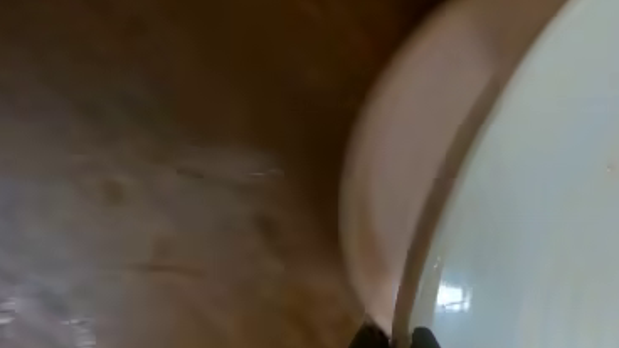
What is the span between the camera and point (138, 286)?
21.5cm

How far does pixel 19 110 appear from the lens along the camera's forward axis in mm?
187

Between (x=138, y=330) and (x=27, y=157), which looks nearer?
(x=27, y=157)

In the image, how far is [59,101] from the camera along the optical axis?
187mm

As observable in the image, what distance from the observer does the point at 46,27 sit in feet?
0.59

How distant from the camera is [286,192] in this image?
0.21 metres

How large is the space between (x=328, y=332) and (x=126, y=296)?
8.1 centimetres

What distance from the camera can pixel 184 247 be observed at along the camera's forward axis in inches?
8.36

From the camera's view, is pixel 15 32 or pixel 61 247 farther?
pixel 61 247

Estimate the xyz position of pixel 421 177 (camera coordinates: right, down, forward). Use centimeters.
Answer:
(4.4, 0.1, 20.8)

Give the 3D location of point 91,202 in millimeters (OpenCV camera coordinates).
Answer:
(-73, 10, 201)

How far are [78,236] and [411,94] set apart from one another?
5.02 inches

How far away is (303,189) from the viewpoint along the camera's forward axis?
0.21m

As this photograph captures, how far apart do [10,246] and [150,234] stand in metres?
0.04

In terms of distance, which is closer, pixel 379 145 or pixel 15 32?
pixel 15 32

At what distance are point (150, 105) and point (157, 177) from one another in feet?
0.09

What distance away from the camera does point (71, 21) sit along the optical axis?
0.18 m

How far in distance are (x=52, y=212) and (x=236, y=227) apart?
0.199 ft

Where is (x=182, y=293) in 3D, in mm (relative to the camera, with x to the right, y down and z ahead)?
(-47, 45, 219)

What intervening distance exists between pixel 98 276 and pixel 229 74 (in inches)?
3.46

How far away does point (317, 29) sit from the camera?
189 mm
